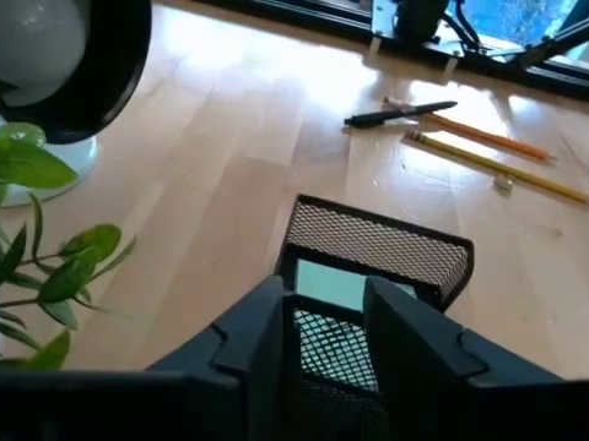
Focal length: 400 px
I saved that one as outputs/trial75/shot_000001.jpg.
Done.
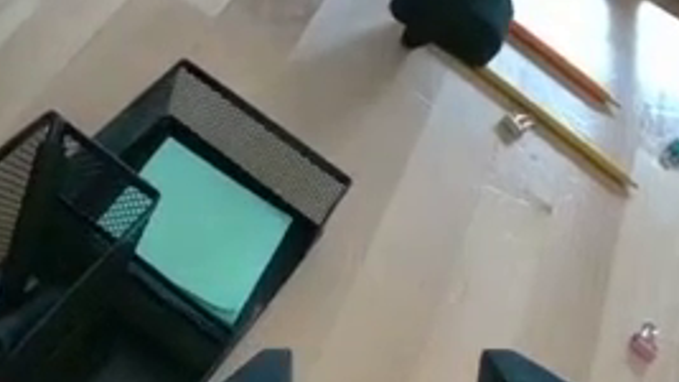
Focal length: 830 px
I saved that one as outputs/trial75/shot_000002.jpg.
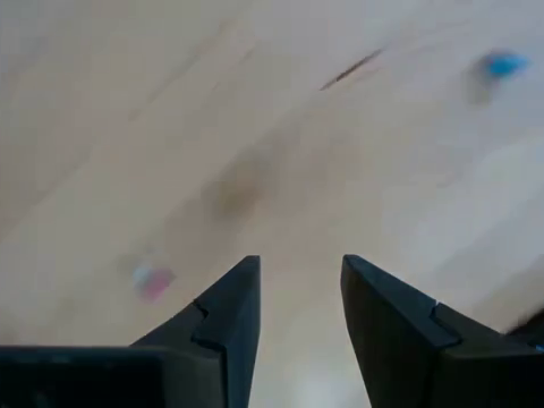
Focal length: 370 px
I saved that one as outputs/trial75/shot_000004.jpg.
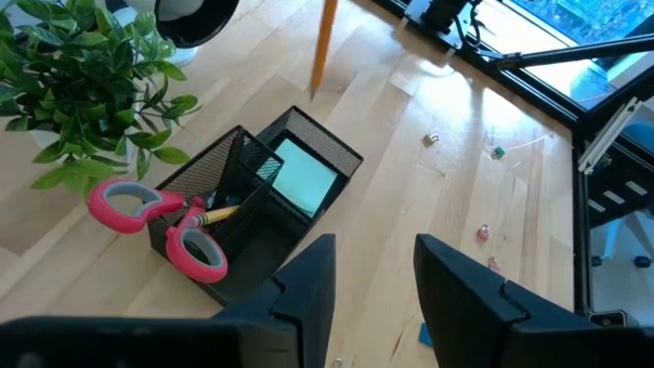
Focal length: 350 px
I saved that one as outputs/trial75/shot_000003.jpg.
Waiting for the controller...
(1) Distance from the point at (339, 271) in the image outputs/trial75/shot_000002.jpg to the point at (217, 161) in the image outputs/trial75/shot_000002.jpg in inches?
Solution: 3.4
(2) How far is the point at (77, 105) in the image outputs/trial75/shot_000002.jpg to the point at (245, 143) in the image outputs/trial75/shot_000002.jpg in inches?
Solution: 3.7
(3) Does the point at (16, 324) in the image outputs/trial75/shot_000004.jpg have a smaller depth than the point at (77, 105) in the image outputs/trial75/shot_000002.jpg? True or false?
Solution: true
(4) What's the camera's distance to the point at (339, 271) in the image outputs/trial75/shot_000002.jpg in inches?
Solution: 17.3
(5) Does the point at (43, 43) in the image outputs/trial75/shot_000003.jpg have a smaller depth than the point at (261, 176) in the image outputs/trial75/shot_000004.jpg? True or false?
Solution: false
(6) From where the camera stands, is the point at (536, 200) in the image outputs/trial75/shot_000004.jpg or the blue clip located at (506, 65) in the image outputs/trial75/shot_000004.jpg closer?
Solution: blue clip located at (506, 65) in the image outputs/trial75/shot_000004.jpg
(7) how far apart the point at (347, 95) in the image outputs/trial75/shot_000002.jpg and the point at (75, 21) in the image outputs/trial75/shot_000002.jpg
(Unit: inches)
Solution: 6.6
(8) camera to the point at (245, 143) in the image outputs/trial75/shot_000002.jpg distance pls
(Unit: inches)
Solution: 16.4
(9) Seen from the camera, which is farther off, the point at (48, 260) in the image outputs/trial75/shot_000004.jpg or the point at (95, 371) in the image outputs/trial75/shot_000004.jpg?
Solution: point at (48, 260) in the image outputs/trial75/shot_000004.jpg
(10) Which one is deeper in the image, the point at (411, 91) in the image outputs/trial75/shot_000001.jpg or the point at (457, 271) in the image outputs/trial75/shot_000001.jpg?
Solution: point at (411, 91) in the image outputs/trial75/shot_000001.jpg
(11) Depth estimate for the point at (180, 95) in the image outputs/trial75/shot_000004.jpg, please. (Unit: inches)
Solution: 6.9
